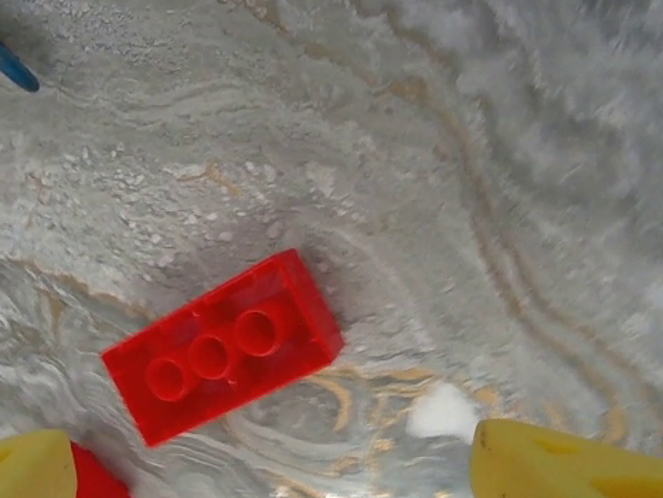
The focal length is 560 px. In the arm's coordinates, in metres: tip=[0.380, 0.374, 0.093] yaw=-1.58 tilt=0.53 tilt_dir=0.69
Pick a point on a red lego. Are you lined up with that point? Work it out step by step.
Red lego: pixel (261, 332)
Where the gripper would land: (358, 350)
Offset right in the picture ≈ -0.022 m
Offset up in the picture ≈ 0.009 m
Picture right, in the arm's axes = (cos(yaw), sin(yaw)) = (cos(-1.58), sin(-1.58)) = (-0.009, -1.000)
Picture up, in the arm's axes = (-sin(yaw), cos(yaw)) = (1.000, -0.009)
Move = offset right * picture right + offset up * picture up = -0.022 * (-0.009, -1.000) + 0.009 * (1.000, -0.009) = (0.009, 0.022) m
Target = tip + move = (0.380, 0.374) + (0.009, 0.022) = (0.389, 0.396) m
Length of the move = sqrt(0.009^2 + 0.022^2) = 0.024 m
Lined up (within 0.02 m)? 0.024 >= 0.02, so no
